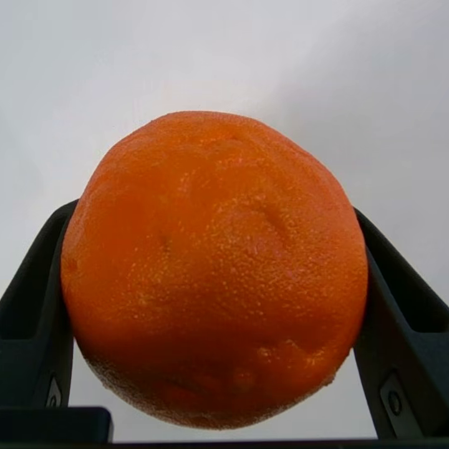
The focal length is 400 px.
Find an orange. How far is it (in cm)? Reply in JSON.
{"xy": [214, 250], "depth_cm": 6.9}
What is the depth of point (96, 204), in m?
0.081
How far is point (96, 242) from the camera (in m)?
0.077
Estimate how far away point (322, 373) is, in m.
0.078
